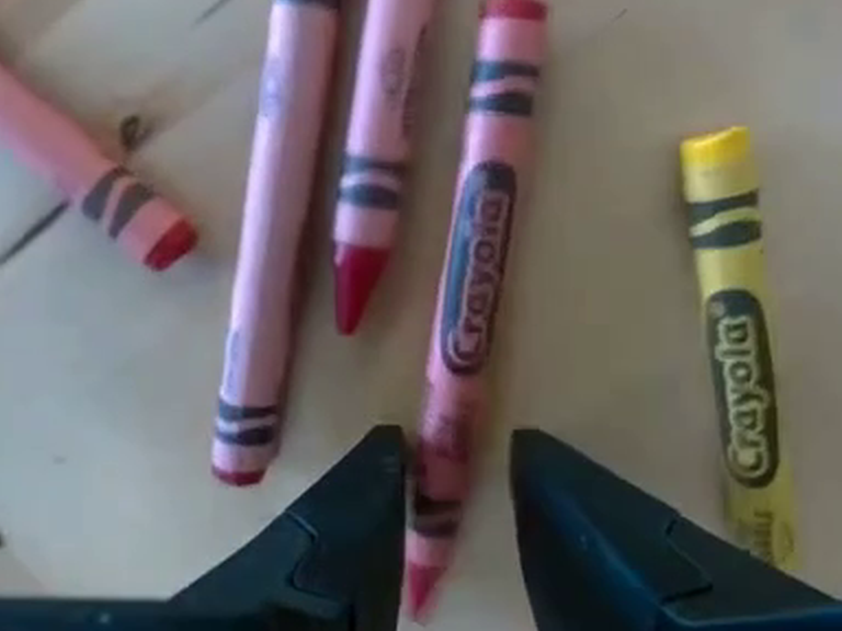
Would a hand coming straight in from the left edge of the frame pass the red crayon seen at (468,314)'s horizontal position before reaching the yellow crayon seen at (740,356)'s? yes
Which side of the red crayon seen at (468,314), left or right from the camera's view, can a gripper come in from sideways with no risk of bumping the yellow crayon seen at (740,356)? left
